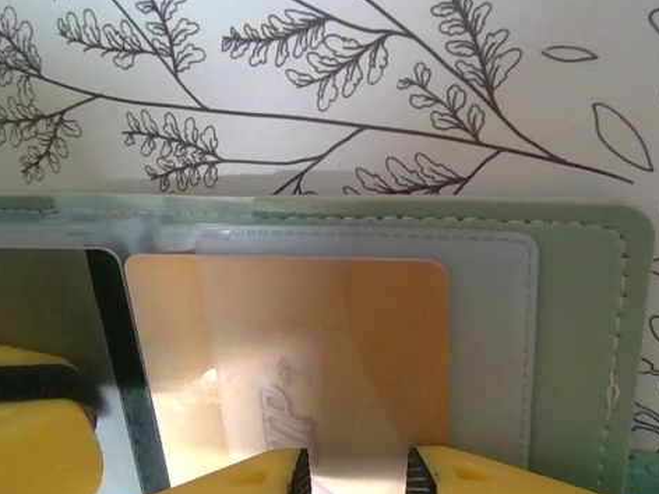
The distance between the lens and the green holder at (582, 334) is 76 millimetres.
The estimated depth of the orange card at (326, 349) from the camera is 88 millimetres.
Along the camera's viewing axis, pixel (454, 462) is 80 millimetres out.
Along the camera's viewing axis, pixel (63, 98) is 100 millimetres out.
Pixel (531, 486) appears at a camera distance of 71 millimetres.
